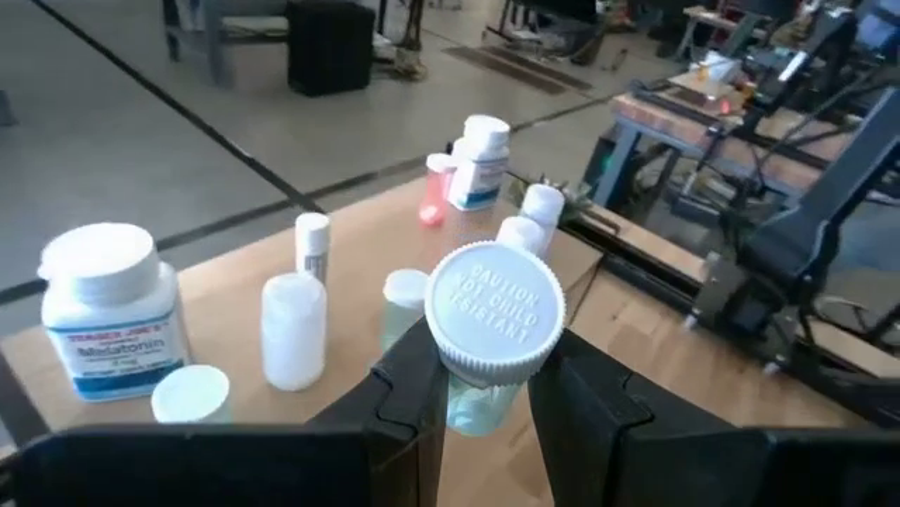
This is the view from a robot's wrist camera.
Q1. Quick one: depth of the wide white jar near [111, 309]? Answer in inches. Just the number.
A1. 7.8

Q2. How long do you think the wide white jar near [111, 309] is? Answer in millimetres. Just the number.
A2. 88

